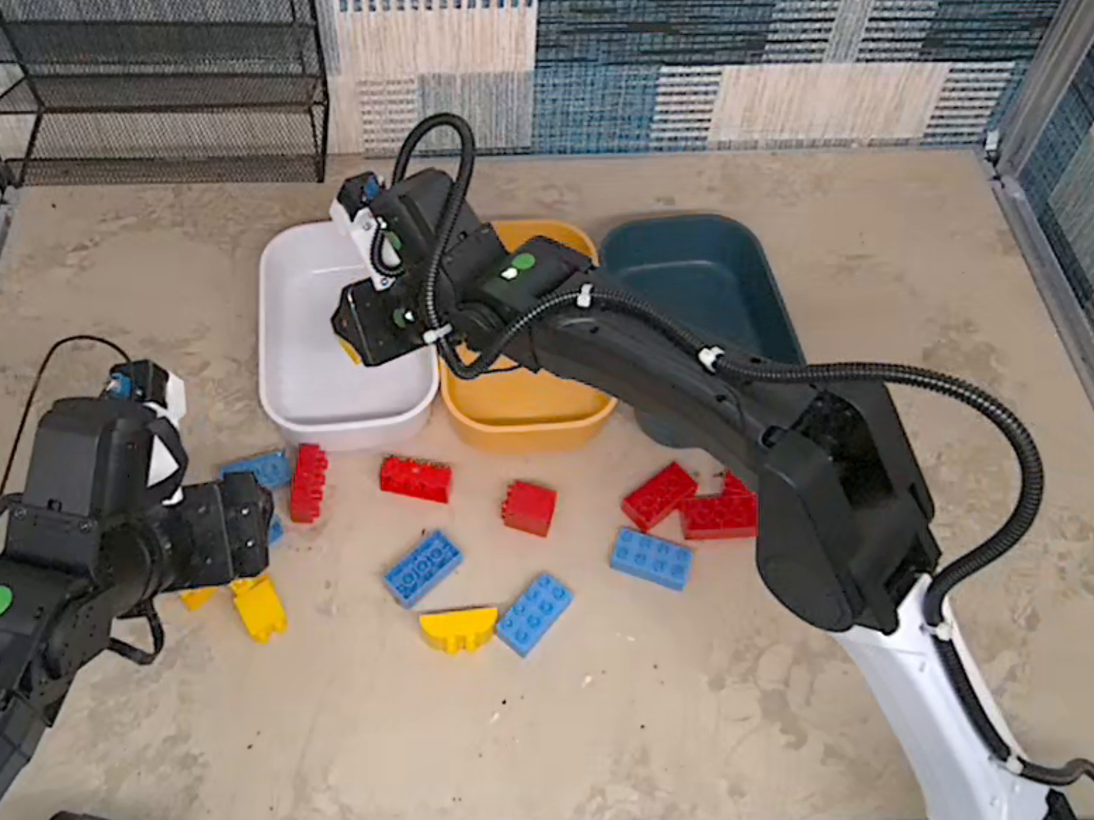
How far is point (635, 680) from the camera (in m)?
0.87
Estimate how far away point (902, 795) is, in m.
0.81
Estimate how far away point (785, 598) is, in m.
0.62
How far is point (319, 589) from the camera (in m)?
0.91
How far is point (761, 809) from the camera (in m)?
0.81
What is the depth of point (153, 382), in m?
0.69
